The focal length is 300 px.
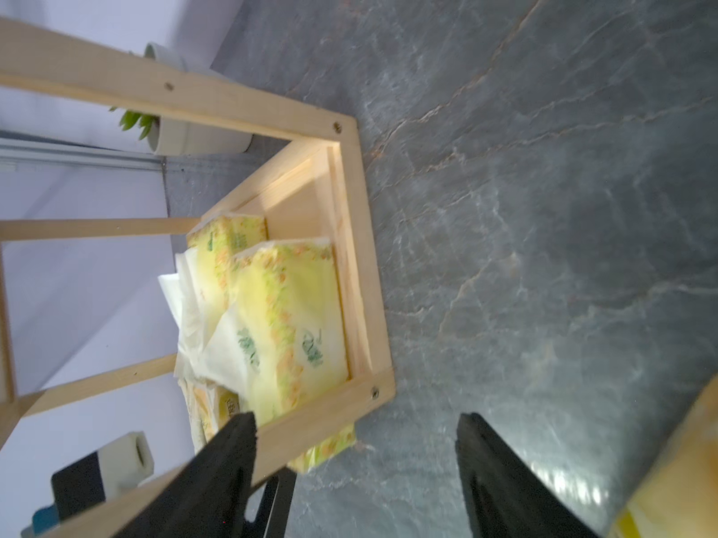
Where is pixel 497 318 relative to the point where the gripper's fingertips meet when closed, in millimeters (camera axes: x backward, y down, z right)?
(-56, -26, 70)

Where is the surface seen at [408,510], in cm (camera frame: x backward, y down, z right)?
(-21.1, 15.4, 3.4)

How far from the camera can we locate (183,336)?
0.304 m

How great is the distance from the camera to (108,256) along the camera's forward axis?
24.07 inches

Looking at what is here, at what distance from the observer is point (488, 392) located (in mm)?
160

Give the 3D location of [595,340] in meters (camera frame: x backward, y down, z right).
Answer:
(-0.124, 0.027, 0.095)

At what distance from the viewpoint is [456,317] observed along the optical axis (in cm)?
16.8

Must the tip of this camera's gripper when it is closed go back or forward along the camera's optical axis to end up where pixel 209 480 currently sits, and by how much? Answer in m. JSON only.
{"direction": "back", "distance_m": 0.024}

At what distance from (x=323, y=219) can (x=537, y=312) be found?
13.4 centimetres

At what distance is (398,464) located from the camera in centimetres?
21.4

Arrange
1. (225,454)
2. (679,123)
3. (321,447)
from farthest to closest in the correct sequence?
(321,447) → (679,123) → (225,454)

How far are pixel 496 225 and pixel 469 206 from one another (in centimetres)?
1.7

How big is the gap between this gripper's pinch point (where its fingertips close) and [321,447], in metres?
0.096

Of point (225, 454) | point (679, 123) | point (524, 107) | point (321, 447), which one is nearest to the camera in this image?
point (225, 454)

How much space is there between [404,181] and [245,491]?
15.7 cm

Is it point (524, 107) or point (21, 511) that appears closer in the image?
point (524, 107)

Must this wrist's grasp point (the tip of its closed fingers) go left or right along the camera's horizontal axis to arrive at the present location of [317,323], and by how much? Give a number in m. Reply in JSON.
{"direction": "left", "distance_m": 0.024}

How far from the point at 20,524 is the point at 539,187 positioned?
0.863m

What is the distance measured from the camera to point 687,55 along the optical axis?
98mm

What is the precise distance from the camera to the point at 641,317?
0.114 m

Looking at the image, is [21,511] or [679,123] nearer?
[679,123]

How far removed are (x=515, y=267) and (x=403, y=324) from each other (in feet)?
0.254

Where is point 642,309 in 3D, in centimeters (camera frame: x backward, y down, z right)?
(-11.3, 1.4, 10.4)

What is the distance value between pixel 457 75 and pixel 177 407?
0.785 meters

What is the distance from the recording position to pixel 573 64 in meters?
0.119

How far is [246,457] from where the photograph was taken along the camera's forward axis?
0.314 ft

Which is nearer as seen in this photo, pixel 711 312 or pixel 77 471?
pixel 711 312
